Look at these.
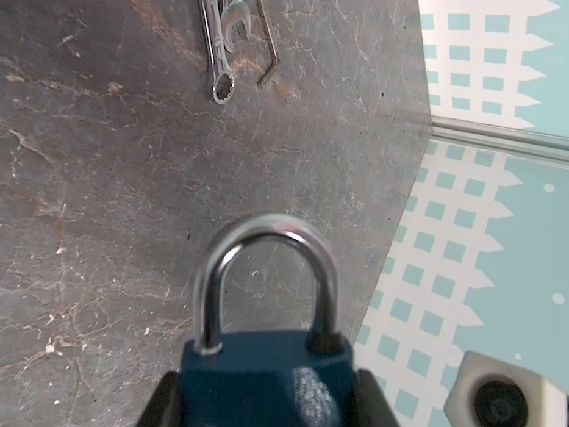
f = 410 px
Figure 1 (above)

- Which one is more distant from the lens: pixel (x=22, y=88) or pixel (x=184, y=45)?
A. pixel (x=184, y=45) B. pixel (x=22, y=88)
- A. pixel (x=184, y=45)
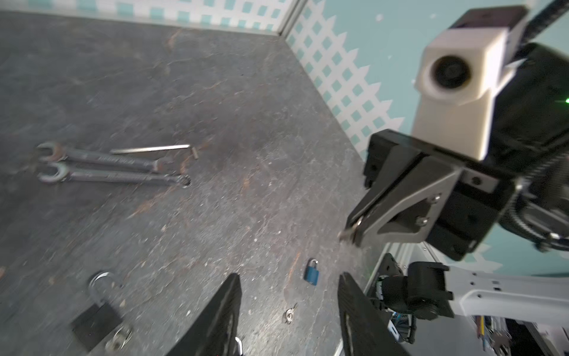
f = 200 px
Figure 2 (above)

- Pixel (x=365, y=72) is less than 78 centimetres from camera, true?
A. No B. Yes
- B. Yes
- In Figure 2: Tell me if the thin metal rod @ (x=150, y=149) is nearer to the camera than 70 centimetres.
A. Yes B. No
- A. Yes
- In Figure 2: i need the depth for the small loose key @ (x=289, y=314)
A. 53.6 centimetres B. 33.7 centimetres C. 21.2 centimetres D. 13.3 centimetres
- B. 33.7 centimetres
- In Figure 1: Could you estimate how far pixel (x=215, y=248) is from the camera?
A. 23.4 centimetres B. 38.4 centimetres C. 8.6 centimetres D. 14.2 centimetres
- C. 8.6 centimetres
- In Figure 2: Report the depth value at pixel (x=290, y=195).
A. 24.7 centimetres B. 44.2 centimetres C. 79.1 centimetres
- B. 44.2 centimetres
